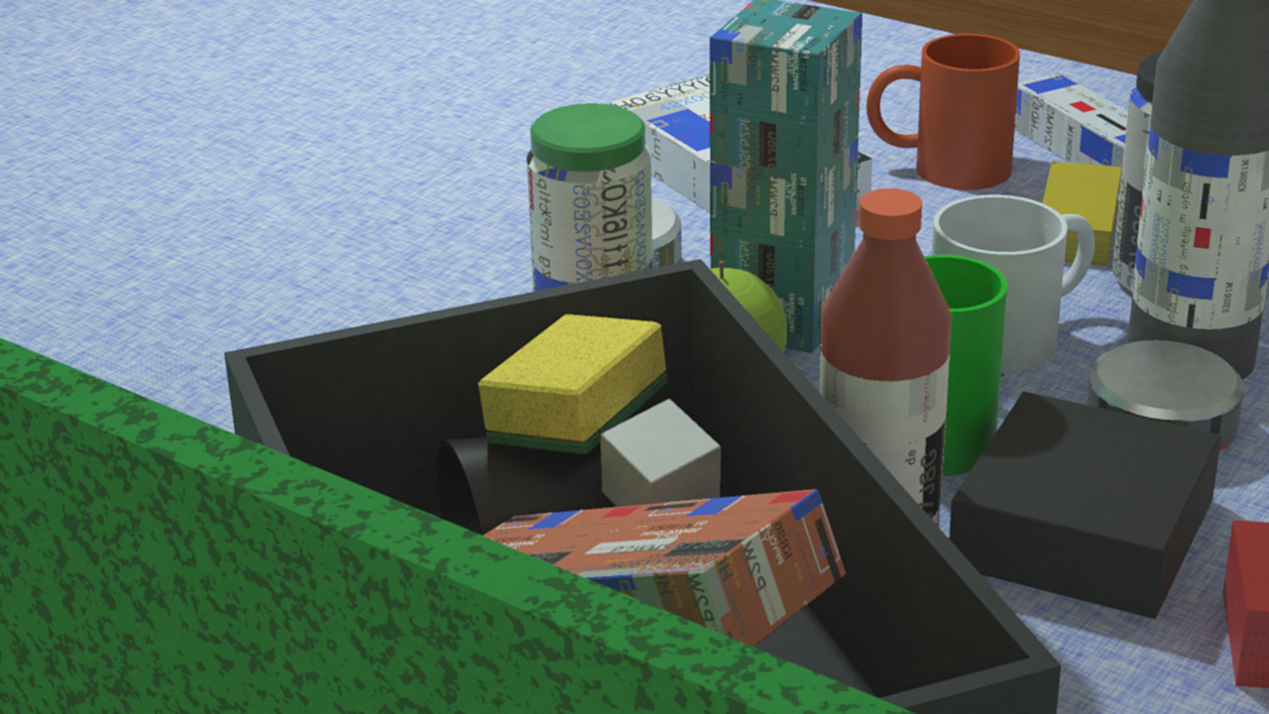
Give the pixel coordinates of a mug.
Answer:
(958,110)

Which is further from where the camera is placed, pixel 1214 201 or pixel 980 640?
pixel 1214 201

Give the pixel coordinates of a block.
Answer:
(1088,200)

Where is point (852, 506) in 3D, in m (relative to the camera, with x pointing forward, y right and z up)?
(1.026, 0.102, -0.070)

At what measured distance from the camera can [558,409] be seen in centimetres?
105.7

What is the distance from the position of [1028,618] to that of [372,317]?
486 mm

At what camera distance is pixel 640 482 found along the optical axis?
3.416 feet

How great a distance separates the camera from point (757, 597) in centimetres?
89.9

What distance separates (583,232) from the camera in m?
1.271

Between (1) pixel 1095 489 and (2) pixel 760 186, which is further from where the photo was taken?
(2) pixel 760 186

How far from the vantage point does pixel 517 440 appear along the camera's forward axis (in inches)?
42.43

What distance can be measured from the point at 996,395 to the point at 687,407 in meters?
0.170

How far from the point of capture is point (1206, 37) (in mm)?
1197

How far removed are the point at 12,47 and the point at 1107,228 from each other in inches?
35.90

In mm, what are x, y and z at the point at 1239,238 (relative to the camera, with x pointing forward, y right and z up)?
(1239, 342, 67)

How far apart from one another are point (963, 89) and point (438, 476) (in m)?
0.539

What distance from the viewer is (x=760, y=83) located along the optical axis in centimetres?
125.9

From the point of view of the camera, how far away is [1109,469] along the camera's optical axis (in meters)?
1.137
